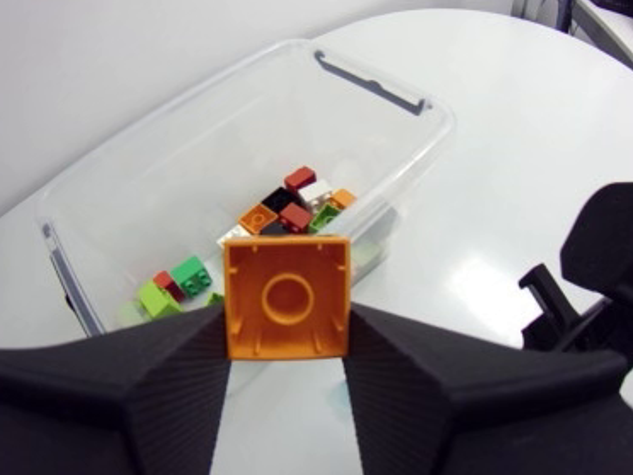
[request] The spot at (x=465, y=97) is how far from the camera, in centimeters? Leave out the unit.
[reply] 54.7
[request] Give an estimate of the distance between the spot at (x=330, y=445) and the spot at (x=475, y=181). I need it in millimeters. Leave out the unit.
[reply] 345
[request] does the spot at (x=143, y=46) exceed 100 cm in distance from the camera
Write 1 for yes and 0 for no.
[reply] 0
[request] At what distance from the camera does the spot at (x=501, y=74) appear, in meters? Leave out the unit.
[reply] 0.586
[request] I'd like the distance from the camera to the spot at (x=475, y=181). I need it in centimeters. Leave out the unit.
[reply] 45.3
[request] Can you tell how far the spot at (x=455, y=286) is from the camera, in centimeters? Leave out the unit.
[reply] 37.7
